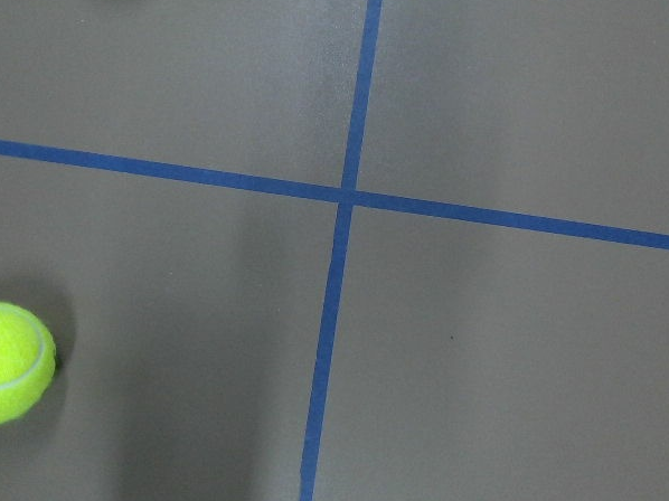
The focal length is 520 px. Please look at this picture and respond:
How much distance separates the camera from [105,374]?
333 mm

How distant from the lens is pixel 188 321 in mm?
338

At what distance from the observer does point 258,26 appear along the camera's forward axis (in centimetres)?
36.1

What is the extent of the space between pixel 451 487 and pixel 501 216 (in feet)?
0.596

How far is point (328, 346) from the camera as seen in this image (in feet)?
1.116

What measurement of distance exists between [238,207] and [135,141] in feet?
0.273

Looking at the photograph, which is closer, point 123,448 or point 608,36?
point 123,448

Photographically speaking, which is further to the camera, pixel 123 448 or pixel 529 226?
pixel 529 226

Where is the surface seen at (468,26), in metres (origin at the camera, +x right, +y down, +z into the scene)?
(0.095, -0.159, 0.366)

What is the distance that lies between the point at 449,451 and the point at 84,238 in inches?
10.92

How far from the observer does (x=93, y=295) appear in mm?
338

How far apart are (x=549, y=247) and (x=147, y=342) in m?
0.276

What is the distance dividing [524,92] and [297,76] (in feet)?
0.523

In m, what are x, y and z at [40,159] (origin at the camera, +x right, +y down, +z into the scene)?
(-0.197, -0.061, 0.345)

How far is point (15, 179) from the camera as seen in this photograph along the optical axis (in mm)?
344

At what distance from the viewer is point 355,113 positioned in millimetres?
357

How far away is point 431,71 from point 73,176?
25.5 cm

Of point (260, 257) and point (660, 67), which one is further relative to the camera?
point (660, 67)

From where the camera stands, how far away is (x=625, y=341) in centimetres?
34.8

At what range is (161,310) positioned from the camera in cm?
33.8

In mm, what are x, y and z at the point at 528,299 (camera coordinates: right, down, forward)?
(131, 33, 348)
